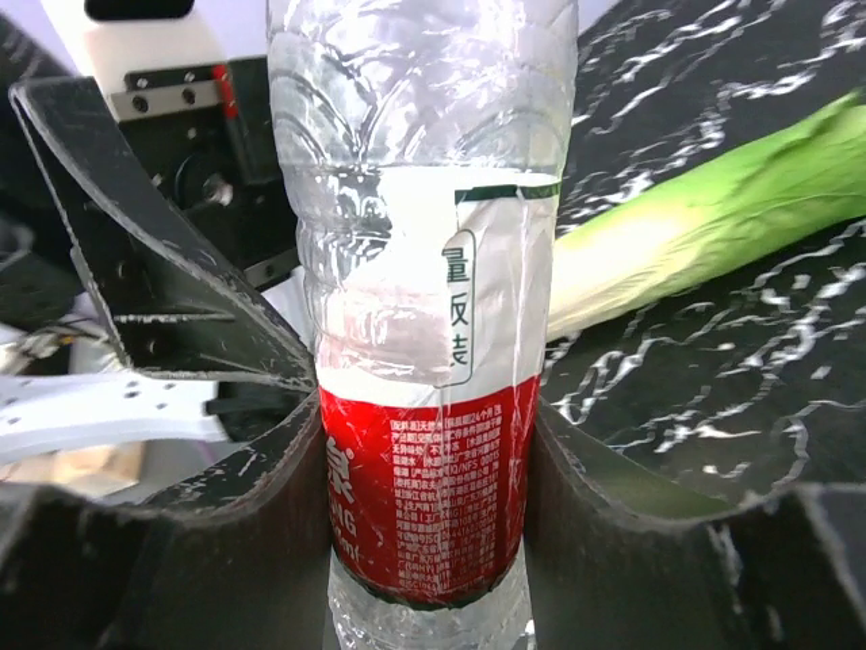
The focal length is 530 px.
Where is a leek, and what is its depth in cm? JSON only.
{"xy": [794, 182], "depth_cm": 33.7}
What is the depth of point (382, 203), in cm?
8.6
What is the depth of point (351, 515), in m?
0.109
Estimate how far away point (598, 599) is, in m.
0.067
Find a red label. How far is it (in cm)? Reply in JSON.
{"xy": [425, 481], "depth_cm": 10.0}
